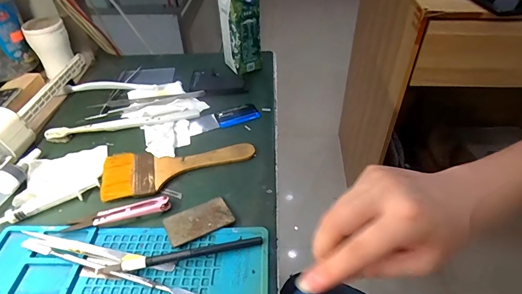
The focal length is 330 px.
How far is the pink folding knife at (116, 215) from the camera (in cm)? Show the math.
Edge pixels: (61, 230), (170, 203)
Physical size across the line of sight: about 10.8 cm
Apparent size = sqrt((170 - 61)^2 + (230 - 203)^2) = 112 px
Distance = focal length * physical size / apparent size = 330 * 10.8 / 112 = 31.8 cm
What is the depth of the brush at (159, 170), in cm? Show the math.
Edge pixels: (101, 178), (255, 154)
Physical size across the line of sight: about 16.9 cm
Apparent size = sqrt((255 - 101)^2 + (178 - 154)^2) = 156 px
Distance = focal length * physical size / apparent size = 330 * 16.9 / 156 = 35.7 cm
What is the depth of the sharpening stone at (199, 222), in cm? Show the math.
Edge pixels: (167, 235), (229, 209)
Physical size across the line of sight: about 6.4 cm
Apparent size = sqrt((229 - 167)^2 + (235 - 209)^2) = 67 px
Distance = focal length * physical size / apparent size = 330 * 6.4 / 67 = 31.5 cm
